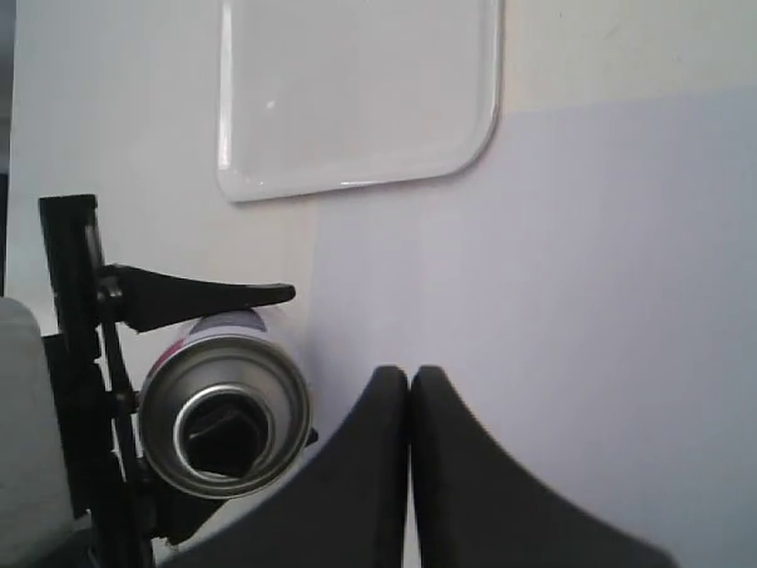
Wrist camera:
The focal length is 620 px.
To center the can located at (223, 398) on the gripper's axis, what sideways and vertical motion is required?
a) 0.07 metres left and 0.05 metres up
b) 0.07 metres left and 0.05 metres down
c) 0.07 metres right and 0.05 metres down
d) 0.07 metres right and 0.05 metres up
b
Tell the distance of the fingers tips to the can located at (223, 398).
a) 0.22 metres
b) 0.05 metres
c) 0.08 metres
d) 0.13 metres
d
